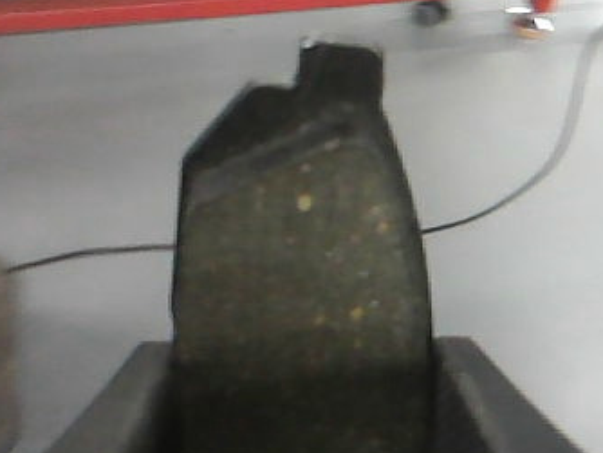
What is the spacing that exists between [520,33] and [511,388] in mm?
1703

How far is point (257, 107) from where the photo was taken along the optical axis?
118 millimetres

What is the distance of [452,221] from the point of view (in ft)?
4.746

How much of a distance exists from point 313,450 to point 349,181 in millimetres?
36

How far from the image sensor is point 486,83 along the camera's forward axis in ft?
5.320

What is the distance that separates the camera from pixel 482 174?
150.3 cm

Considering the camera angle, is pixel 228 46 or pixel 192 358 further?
pixel 228 46

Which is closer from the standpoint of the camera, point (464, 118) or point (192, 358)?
point (192, 358)

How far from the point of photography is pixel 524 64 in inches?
65.60

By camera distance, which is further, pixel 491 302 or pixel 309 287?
pixel 491 302

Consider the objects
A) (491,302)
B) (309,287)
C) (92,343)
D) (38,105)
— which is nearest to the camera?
(309,287)

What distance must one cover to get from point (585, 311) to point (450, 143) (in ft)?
1.193

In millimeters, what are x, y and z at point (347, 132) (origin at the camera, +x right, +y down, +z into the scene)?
(6, -12, 117)

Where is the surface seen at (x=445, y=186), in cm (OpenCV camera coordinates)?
(23.8, -6.6, 148.4)

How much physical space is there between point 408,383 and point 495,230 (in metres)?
1.357

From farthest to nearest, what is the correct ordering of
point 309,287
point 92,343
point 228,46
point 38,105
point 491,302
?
point 228,46, point 38,105, point 491,302, point 92,343, point 309,287

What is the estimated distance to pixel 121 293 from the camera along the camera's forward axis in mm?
1295

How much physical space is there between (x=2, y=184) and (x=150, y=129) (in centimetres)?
25.0

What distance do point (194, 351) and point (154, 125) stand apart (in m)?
1.396

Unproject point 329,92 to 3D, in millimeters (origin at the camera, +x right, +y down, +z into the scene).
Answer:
(4, -18, 117)

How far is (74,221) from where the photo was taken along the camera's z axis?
1.357 meters

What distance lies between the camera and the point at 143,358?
11.9 cm

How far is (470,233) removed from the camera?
4.698ft
